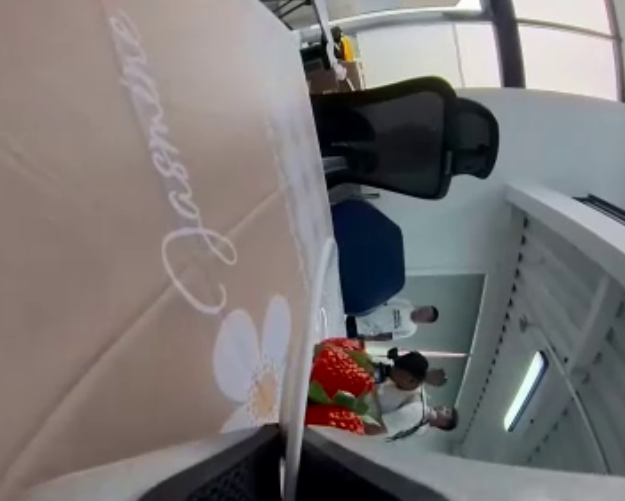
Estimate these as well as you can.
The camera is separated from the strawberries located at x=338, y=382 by 132 mm.
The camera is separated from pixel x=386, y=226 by 1073 mm.
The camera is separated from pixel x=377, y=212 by 1081 mm.
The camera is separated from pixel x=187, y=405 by 116 mm.
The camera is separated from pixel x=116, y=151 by 97 mm.
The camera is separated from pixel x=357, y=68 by 2775 mm.
